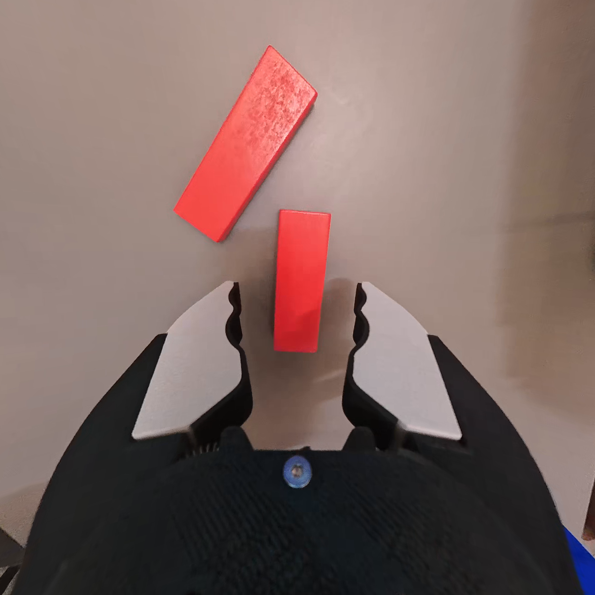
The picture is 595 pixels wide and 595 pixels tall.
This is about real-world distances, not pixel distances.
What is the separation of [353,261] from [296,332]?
60 millimetres

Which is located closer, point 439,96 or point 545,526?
point 545,526

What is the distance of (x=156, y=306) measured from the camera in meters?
0.172

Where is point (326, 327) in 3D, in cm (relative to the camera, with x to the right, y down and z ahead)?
(2.1, 2.2, 18.1)

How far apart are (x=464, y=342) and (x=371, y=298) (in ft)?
0.409

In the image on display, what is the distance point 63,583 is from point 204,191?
139 millimetres

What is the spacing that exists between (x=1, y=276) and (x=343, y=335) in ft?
0.758

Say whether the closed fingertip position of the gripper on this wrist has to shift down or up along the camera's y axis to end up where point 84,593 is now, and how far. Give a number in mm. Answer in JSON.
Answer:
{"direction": "down", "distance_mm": 51}

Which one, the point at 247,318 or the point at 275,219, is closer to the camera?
the point at 275,219

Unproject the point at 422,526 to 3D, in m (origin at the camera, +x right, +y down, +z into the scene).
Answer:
(0.022, 0.039, 0.043)

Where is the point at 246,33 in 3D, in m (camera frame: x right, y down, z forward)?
(-0.025, -0.130, 0.123)

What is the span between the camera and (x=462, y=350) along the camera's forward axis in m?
0.190

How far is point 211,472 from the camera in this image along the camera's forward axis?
0.163 ft

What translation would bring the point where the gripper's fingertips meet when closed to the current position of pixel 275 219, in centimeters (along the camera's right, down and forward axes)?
(-1.4, -4.0, 0.9)

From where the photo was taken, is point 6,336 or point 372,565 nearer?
point 372,565

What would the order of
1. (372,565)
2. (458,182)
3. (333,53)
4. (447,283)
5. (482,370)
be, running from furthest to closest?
1. (482,370)
2. (447,283)
3. (458,182)
4. (333,53)
5. (372,565)

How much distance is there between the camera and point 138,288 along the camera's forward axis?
167 mm

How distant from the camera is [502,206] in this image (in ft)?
0.504

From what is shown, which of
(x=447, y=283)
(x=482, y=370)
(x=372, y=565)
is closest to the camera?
(x=372, y=565)

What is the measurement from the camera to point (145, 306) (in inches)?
6.77

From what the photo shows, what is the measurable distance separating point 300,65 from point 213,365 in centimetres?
15.1

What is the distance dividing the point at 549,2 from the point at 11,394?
415 millimetres

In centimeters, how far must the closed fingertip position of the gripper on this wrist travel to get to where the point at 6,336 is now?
21.3

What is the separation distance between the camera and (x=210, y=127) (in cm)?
13.6

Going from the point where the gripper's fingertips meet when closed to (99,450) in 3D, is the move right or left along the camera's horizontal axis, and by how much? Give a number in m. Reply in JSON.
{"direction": "left", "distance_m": 0.046}

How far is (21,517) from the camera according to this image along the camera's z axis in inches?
9.73

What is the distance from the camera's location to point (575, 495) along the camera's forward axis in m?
0.251
